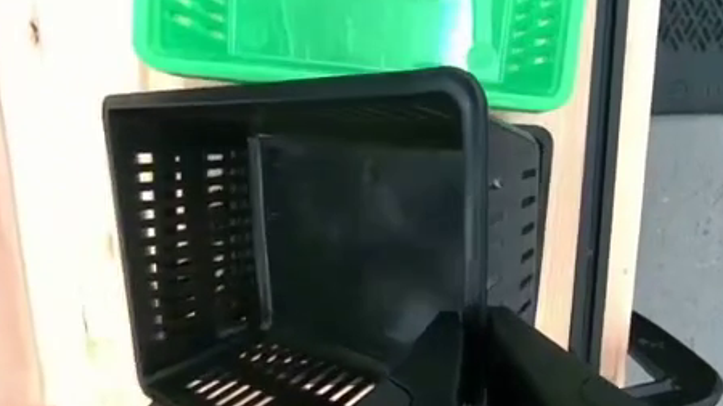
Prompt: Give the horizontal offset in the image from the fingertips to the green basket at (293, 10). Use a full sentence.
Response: Compared with the fingertips, the green basket at (293, 10) sits off to the side by 7.5 centimetres left.

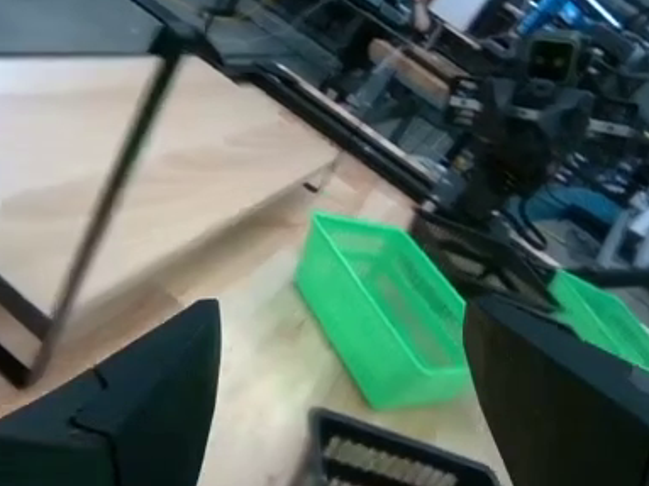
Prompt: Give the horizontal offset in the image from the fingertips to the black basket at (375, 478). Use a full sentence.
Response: Compared with the fingertips, the black basket at (375, 478) sits off to the side by 3.2 centimetres right.

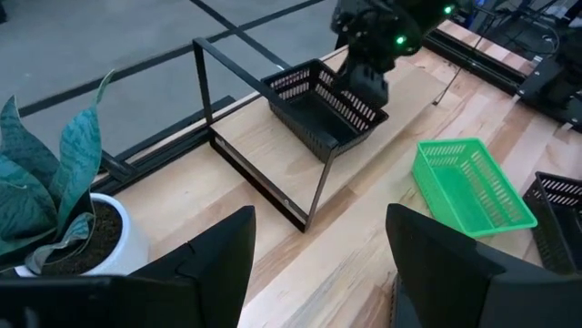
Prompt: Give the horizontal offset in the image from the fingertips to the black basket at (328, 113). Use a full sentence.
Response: Compared with the fingertips, the black basket at (328, 113) sits off to the side by 4.5 centimetres right.

